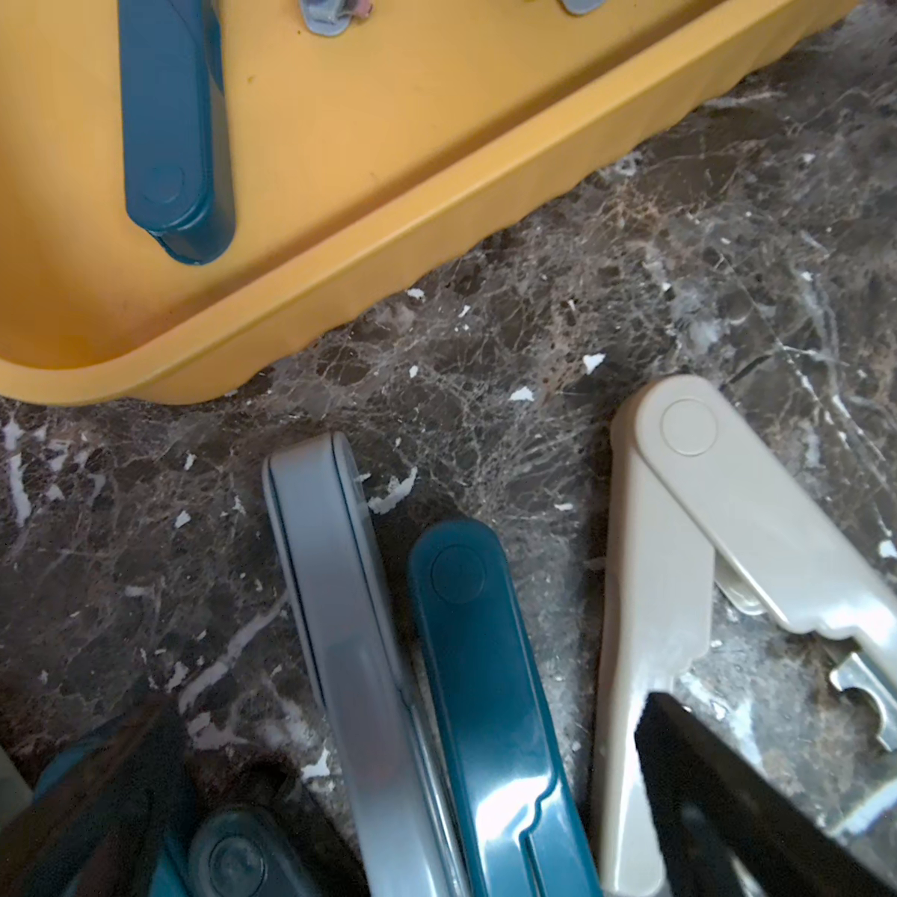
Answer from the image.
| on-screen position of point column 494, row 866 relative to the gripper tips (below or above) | Below. |
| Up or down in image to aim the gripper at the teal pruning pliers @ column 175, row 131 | Up. |
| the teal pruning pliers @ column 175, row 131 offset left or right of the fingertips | 8.2 cm left. |
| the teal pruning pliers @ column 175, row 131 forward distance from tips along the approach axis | 14.4 cm. |
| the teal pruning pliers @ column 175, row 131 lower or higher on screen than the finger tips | Higher. |
